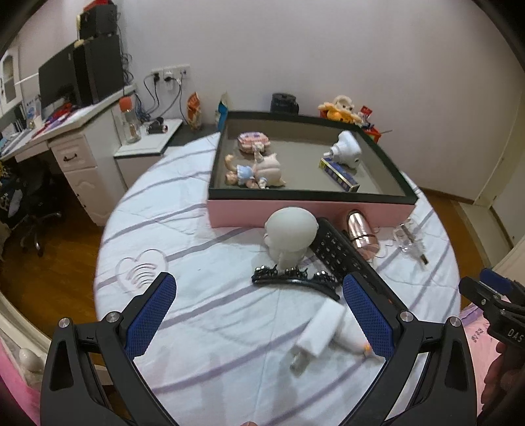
[request] What's the distance to the rose-gold cylinder at (363, 238) from the camera position? I need it in cm.
[reply] About 20 centimetres.
[request] Is the figurine at (290, 228)'s width under 9 centimetres? Write 1 for yes and 0 for no.
[reply] 1
[request] Let me check the distance from the black hair clip at (323, 283) to the rose-gold cylinder at (363, 238). I need it in cm.
[reply] About 7 centimetres.
